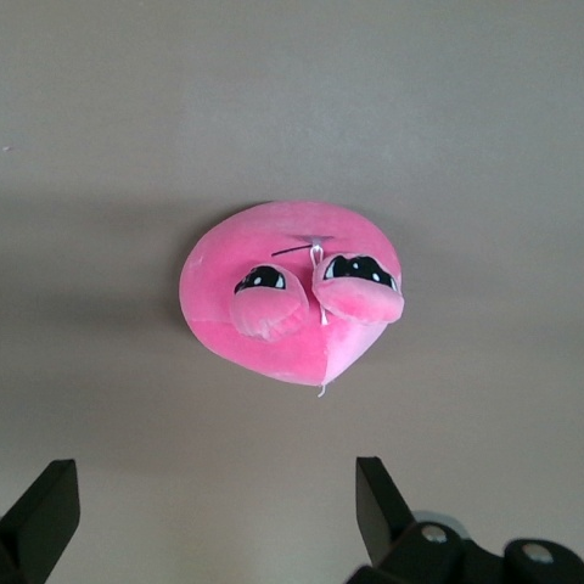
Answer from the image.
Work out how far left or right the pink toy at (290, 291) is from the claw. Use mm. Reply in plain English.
Relative to the jaws, the side-to-side position of the pink toy at (290, 291) is 37 mm to the right.
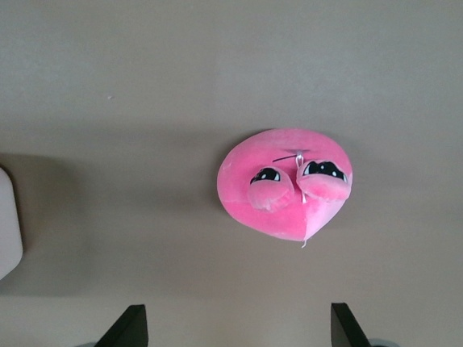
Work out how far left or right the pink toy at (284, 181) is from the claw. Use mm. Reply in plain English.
Relative to the jaws, the side-to-side position of the pink toy at (284, 181) is 38 mm to the right.
